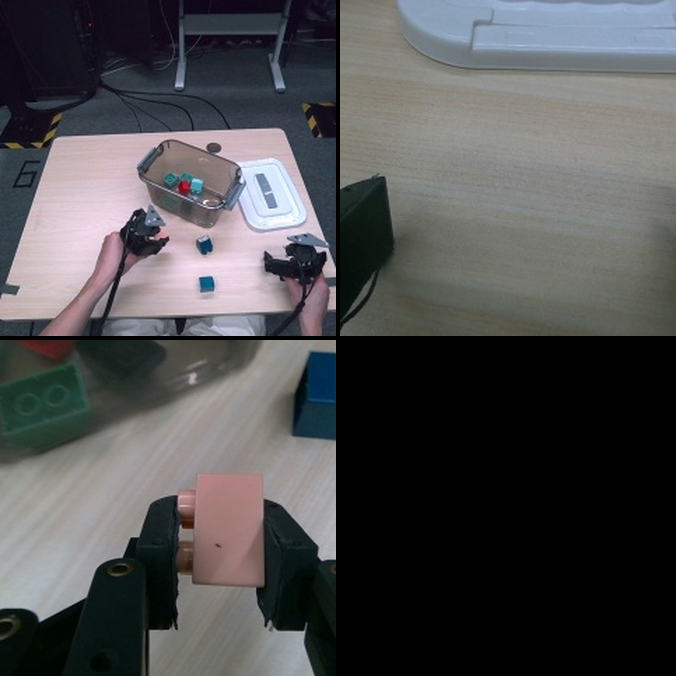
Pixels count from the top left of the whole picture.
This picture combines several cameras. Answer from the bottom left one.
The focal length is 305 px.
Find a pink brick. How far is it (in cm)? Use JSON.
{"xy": [228, 529], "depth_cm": 9.3}
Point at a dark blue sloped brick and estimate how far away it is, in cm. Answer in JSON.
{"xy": [326, 399], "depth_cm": 14.7}
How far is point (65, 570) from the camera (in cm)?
16.2
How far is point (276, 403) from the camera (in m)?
0.185
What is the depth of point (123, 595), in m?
0.063
